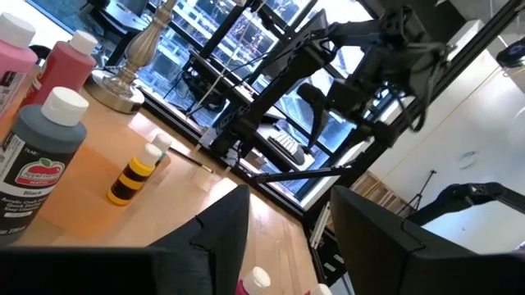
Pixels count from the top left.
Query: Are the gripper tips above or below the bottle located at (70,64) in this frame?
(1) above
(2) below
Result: 2
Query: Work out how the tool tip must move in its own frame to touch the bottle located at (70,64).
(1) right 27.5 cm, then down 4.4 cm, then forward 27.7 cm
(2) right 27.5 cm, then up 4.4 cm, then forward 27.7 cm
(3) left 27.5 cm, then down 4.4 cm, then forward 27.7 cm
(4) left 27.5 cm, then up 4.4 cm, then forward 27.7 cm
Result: 4
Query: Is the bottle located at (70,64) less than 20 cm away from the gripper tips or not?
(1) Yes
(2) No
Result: 2
